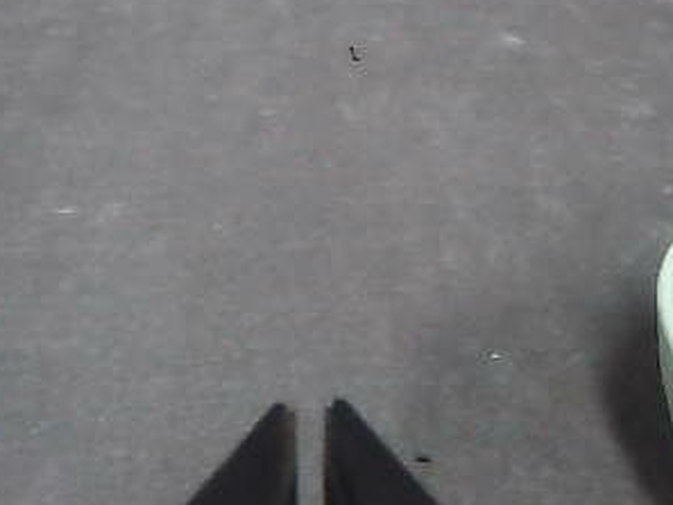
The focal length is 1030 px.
Find the real distance, not the image one, between the surface at (x=558, y=139) and the surface at (x=429, y=116). Answer in meters. Number only.
0.054

Estimate the distance from the camera to the surface at (x=558, y=139). Answer in meters. Number only.
0.418

Give me the range from the camera to the surface at (x=311, y=297). Answer in meters. Number only.
0.331

Tell me the distance from the viewpoint to the surface at (x=313, y=254). Answer in meters. Number only.
0.351

Please report the distance between the lens and the surface at (x=393, y=411). Answer in meters. Number only.
0.291

The surface at (x=429, y=116) and the surface at (x=236, y=501): which is further from the camera?
surface at (x=429, y=116)

